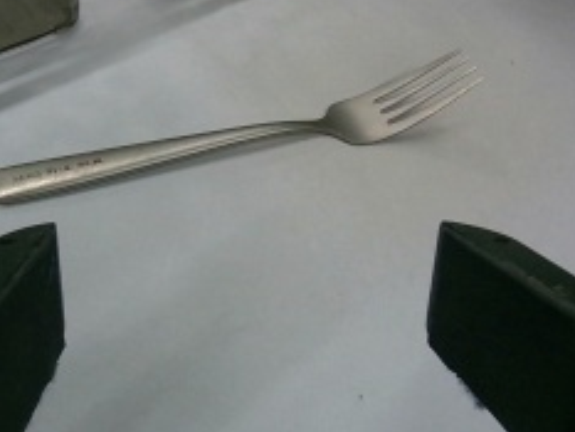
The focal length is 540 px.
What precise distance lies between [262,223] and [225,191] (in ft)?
0.058

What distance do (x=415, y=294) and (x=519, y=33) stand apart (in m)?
0.189

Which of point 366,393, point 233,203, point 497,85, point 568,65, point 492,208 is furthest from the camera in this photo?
point 568,65

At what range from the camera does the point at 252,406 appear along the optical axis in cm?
15.6

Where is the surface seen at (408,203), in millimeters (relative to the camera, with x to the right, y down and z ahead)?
(46, -5, 218)

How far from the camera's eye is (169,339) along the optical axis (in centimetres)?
15.7

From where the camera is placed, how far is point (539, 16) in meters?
0.327

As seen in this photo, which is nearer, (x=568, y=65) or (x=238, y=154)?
(x=238, y=154)

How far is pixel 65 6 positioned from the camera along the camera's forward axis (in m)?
0.197

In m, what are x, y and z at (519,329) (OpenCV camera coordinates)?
(0.033, 0.016, 0.083)

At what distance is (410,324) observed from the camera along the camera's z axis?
0.190 metres

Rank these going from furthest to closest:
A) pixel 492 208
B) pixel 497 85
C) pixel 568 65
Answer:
pixel 568 65 > pixel 497 85 > pixel 492 208

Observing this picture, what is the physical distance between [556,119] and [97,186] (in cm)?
22.0

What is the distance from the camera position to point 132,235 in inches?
6.72

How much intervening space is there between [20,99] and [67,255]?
6.6 cm

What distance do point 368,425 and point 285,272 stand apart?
5.3 cm

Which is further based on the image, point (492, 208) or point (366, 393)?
point (492, 208)

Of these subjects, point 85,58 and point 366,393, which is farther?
point 85,58

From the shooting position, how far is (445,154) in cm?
24.0

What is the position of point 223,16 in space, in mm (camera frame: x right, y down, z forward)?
(-30, -91, 243)

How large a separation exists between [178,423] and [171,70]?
13.7cm

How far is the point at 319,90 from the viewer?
0.237 meters

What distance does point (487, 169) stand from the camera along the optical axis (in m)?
0.244
